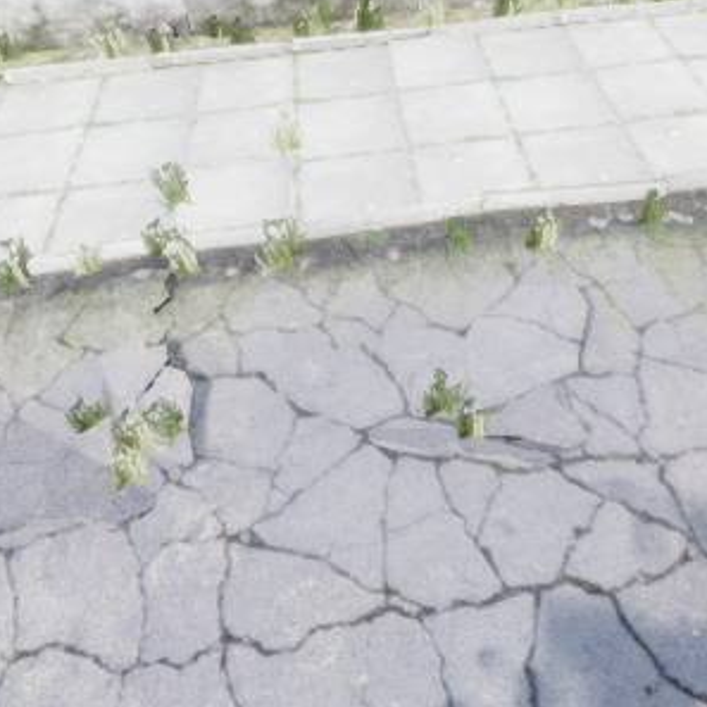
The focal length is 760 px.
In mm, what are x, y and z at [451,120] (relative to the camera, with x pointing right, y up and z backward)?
(930, 2225, -6898)

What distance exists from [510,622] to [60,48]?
7756mm

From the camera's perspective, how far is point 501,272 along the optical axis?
556 centimetres

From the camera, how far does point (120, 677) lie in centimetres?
419

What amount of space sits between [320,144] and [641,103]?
121 inches

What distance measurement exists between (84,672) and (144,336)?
2144 millimetres

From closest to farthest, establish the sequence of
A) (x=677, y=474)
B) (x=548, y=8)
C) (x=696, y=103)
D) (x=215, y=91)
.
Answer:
1. (x=677, y=474)
2. (x=696, y=103)
3. (x=215, y=91)
4. (x=548, y=8)

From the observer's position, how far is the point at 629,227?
5.70 meters

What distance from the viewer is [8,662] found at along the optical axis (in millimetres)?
4313

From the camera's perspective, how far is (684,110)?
258 inches

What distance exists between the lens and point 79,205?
666 cm

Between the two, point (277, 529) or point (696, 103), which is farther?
point (696, 103)

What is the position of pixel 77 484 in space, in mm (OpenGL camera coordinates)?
(-1558, -696, -4841)

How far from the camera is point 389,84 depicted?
742cm

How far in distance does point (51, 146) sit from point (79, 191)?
878 millimetres

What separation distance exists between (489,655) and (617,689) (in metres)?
0.61

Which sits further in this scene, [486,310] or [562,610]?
[486,310]

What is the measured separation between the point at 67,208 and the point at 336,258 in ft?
8.06

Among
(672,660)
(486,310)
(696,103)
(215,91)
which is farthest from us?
(215,91)

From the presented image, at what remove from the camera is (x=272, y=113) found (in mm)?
7268

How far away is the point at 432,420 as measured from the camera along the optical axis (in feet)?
15.9

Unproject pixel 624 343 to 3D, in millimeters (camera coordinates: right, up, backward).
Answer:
(1834, 80, -5006)

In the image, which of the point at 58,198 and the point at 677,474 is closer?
the point at 677,474
